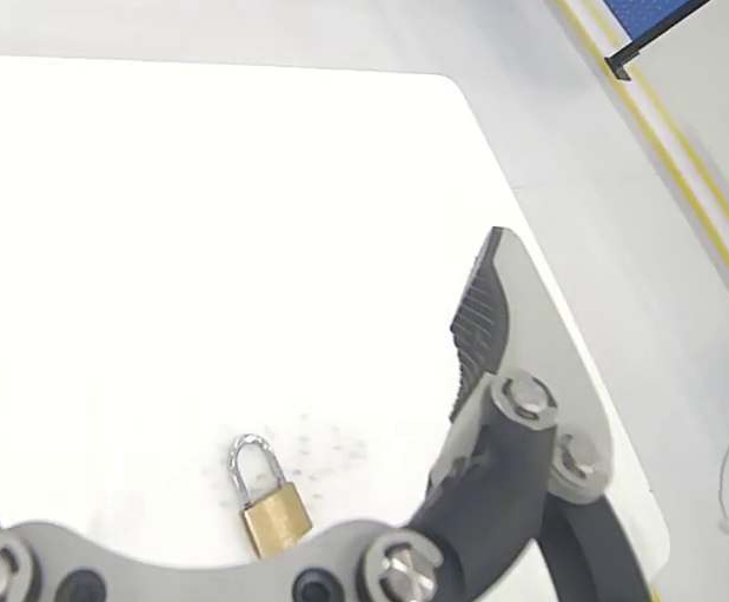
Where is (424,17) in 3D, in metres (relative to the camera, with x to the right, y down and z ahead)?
(0.250, -1.088, 2.148)

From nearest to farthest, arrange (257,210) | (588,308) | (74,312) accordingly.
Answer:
1. (74,312)
2. (257,210)
3. (588,308)

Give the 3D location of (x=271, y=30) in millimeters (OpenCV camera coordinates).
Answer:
(-264, -827, 1624)

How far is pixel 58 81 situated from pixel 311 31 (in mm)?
1512

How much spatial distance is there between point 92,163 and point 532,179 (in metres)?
1.916

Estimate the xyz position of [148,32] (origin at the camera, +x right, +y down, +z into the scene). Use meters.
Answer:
(-0.550, -0.706, 1.330)

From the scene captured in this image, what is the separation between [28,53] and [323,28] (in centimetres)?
99.3

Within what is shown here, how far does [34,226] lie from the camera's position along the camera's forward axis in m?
0.350

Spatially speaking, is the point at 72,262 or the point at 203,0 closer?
the point at 72,262

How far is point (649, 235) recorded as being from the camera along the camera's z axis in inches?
97.07

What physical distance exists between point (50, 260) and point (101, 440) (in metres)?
0.124

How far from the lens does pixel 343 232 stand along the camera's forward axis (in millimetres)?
534

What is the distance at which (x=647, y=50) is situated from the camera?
2.737 m

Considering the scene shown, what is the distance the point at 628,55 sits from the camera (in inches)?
107.66

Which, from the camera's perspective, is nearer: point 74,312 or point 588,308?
point 74,312

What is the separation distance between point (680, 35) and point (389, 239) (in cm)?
269.1

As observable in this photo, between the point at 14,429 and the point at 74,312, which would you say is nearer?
the point at 14,429

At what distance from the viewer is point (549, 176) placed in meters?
2.186

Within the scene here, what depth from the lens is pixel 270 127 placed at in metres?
0.518

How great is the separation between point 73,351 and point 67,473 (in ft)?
0.244

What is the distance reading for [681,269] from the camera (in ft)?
8.239

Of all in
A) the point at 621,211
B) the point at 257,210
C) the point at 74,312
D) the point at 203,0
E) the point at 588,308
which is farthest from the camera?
the point at 621,211

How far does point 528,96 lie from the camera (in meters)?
2.336
